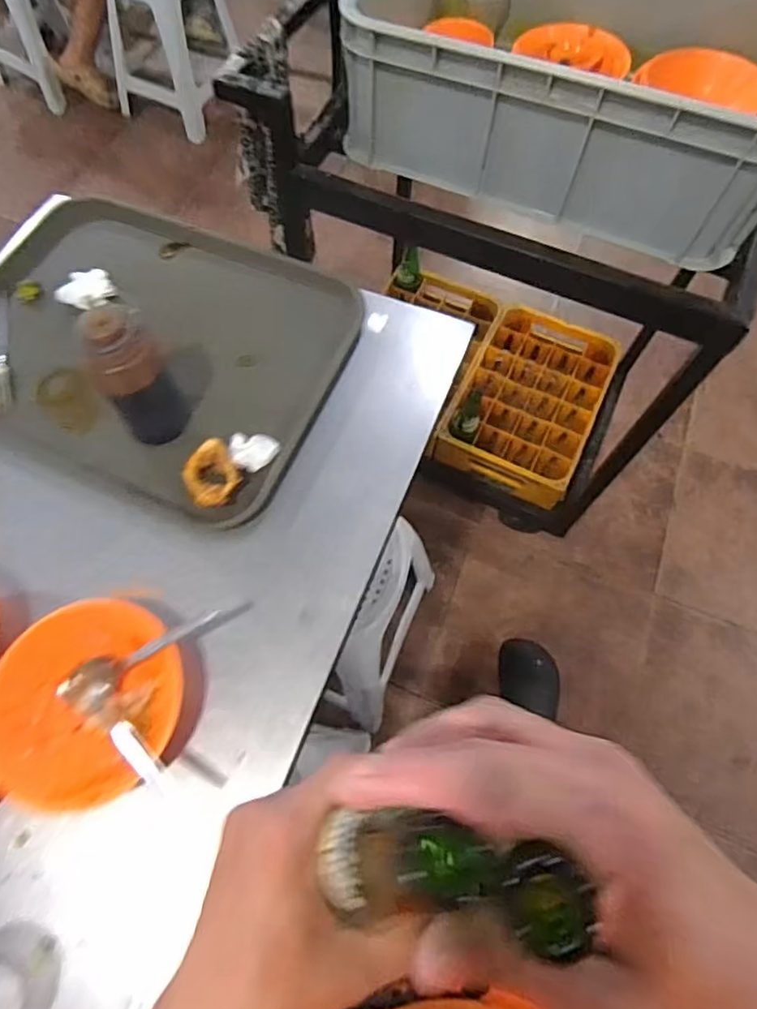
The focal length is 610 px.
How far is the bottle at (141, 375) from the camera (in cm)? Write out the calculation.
Edges: (94, 307), (169, 443)
Actual size ≈ 14.9 cm
Apparent size = √((169 − 94)² + (443 − 307)²) = 155 px
Depth = focal length × actual size ÷ apparent size = 610 × 14.9 ÷ 155 = 58.6 cm
